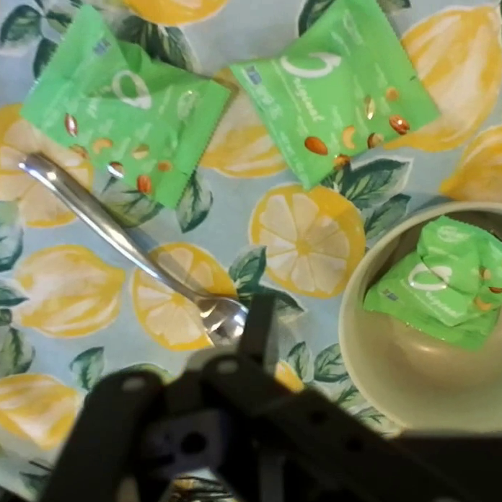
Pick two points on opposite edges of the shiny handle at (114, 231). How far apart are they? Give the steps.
True span ≈ 13.9 cm
Opposite edges: (27, 156), (196, 301)
Span in pixels = √((196 − 27)² + (301 − 156)²) = 223 px
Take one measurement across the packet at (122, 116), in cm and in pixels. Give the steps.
True span ≈ 7.3 cm
Opposite edges: (94, 164), (155, 62)
Span in pixels = √((155 − 94)² + (164 − 62)²) = 119 px
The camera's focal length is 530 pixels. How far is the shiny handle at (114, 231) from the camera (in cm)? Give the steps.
Distance from the camera = focal length × true span ÷ span in pixels = 530 × 13.9 ÷ 223 = 33.0 cm
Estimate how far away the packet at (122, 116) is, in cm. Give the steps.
Distance from the camera = focal length × true span ÷ span in pixels = 530 × 7.3 ÷ 119 = 32.5 cm
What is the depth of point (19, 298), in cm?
36.7
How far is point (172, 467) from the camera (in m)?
0.11
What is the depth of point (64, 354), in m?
0.38
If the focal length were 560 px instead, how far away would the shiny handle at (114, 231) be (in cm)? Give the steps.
Distance from the camera = focal length × true span ÷ span in pixels = 560 × 13.9 ÷ 223 = 34.9 cm
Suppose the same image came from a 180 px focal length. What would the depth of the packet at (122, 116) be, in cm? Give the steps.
Distance from the camera = focal length × true span ÷ span in pixels = 180 × 7.3 ÷ 119 = 11.0 cm
